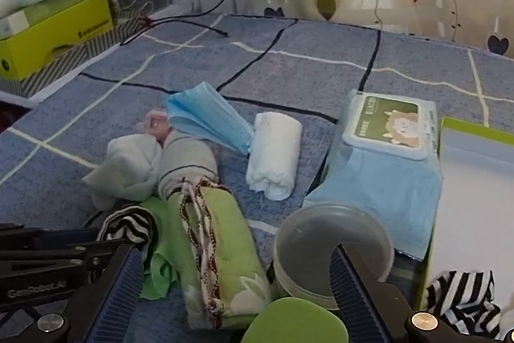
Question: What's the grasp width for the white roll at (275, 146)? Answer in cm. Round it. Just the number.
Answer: 4

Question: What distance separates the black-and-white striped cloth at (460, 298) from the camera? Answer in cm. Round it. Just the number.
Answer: 17

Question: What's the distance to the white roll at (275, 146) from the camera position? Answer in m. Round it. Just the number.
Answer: 0.32

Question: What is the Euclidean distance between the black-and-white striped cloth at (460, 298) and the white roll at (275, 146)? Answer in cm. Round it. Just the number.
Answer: 20

